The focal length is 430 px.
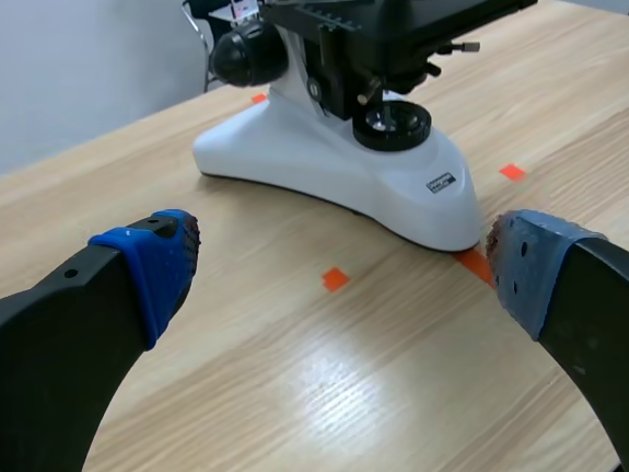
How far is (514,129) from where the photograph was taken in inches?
18.52

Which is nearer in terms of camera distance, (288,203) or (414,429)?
(414,429)

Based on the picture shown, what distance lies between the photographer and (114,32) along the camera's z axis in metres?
1.382

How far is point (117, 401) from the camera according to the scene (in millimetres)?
299

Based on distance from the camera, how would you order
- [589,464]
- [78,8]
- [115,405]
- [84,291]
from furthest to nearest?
[78,8], [115,405], [589,464], [84,291]

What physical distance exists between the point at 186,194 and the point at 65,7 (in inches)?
47.90

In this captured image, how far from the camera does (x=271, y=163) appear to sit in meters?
0.407

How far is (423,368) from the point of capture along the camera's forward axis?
29.2 centimetres

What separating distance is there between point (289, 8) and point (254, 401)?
26.3 centimetres

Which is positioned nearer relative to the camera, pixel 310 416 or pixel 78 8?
pixel 310 416

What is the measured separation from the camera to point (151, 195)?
0.460 metres

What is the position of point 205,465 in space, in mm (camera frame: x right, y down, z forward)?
(-68, 142, 264)

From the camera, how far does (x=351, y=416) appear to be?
275mm

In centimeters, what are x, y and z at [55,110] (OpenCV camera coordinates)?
(-85.9, -41.8, 140.0)

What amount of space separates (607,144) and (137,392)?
49.0 centimetres

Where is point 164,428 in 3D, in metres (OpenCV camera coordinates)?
(-0.099, 0.128, 0.282)

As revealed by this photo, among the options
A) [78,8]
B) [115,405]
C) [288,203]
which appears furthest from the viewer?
[78,8]

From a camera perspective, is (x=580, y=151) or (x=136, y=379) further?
(x=580, y=151)

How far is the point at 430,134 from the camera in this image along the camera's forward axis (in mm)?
354

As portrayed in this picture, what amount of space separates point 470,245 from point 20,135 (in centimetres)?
154.3

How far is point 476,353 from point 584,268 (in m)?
0.229

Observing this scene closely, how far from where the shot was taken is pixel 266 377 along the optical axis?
0.985ft

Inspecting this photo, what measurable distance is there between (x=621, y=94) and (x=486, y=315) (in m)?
0.367
